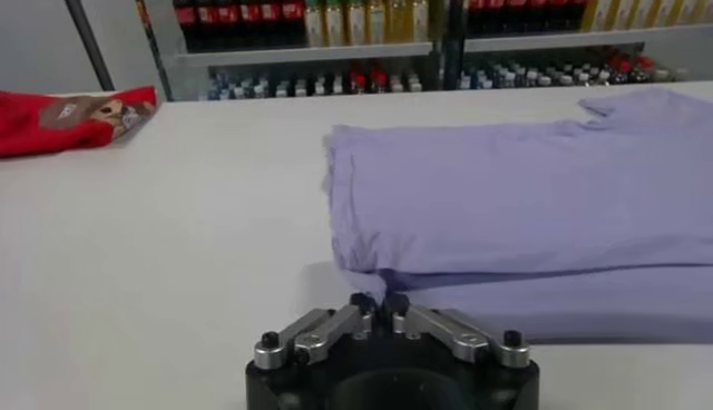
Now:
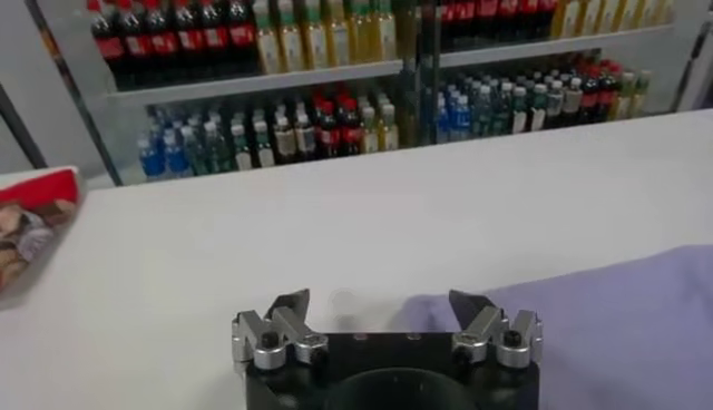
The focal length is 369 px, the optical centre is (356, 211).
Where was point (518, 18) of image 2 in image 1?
[548, 9]
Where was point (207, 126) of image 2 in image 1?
[256, 89]
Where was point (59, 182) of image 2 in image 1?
[146, 92]
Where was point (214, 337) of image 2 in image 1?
[229, 167]
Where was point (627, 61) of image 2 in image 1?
[662, 59]
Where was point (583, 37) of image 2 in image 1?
[615, 31]
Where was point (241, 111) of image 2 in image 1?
[286, 80]
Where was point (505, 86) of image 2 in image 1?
[530, 74]
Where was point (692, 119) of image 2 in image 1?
[630, 87]
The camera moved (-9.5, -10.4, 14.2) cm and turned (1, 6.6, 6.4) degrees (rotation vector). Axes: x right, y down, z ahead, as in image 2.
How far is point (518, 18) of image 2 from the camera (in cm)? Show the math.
In image 1: (548, 9)
Lens distortion: small
Corrected for the turn = (548, 9) rotated by (-1, -6.6, -6.4) degrees = (474, 10)
Disparity in x = 474 - 518 = -44 px
Pixels from centre = 474 - 356 = 118 px
Depth = (focal length * move right - pixels from centre * move ahead) / disparity = (369 * (-9.5) - 118 * 14.2) / (-44) = (-3505.5 - 1675.6) / (-44) = -5181.1 / (-44) = 117.8 cm
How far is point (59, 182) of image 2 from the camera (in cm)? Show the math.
In image 1: (146, 92)
Lens distortion: small
Corrected for the turn = (146, 92) rotated by (-1, -6.6, -6.4) degrees = (74, 118)
Disparity in y = 118 - 182 = -64 px
Pixels from centre = 118 - 211 = -93 px
Depth = (focal length * move down - pixels from centre * move ahead) / disparity = (369 * (-10.4) - (-93) * 14.2) / (-64) = (-3837.6 - (-1320.6)) / (-64) = -2517 / (-64) = 39.3 cm
